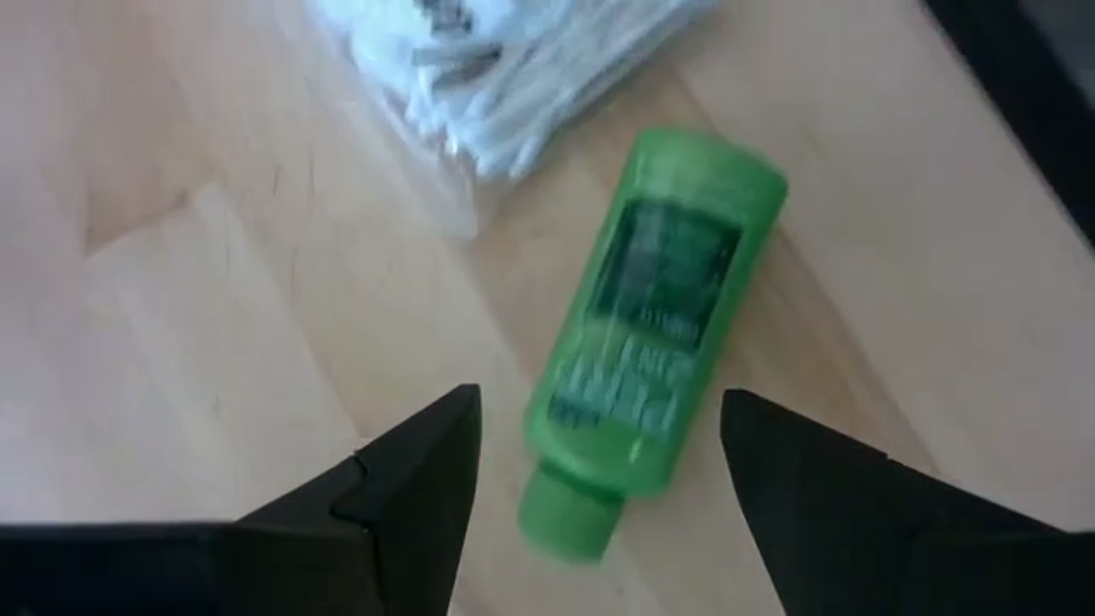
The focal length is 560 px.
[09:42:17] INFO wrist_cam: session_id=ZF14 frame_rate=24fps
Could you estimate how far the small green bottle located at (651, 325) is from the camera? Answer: 12.0 centimetres
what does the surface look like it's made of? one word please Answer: wood
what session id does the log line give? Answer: the session id is ZF14.
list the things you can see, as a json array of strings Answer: ["green bottle", "clear bag of thin white sticks", "two black gripper fingers", "dark edge of something in the top right"]
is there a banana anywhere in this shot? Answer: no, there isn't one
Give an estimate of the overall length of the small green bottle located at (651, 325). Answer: 10.0 centimetres
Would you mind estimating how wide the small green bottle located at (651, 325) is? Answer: 3.5 centimetres
